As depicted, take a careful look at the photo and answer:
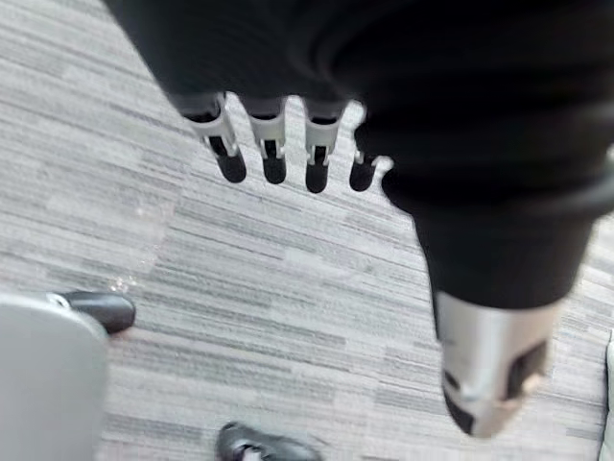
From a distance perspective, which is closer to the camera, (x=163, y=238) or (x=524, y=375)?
(x=524, y=375)

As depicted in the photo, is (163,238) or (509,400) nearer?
(509,400)

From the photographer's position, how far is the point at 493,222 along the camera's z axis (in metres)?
0.05

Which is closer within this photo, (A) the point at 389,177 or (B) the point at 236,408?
(A) the point at 389,177

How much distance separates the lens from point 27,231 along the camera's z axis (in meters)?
0.45

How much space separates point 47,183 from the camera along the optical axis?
46.8cm

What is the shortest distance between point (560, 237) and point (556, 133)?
0.02m

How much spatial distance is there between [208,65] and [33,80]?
65.6cm

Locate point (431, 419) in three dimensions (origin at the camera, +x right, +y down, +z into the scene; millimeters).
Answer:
(250, 381, 616)

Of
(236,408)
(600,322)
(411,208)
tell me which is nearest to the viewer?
(411,208)

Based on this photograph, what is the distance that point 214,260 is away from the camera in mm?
528

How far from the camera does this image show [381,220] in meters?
0.64

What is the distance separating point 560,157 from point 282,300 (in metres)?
0.53

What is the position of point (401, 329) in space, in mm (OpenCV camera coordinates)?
(189, 194, 624)

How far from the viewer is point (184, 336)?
19.59 inches

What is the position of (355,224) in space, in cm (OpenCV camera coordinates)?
(9.0, -3.4, 62.3)

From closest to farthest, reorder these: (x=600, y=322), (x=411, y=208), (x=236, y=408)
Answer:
(x=411, y=208) → (x=236, y=408) → (x=600, y=322)

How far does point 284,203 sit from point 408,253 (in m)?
0.30

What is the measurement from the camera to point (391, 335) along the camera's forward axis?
615 millimetres

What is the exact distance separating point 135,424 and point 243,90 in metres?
0.57

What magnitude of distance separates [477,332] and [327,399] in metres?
0.57

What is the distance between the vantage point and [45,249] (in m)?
0.46

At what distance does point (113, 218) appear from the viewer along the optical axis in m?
0.49
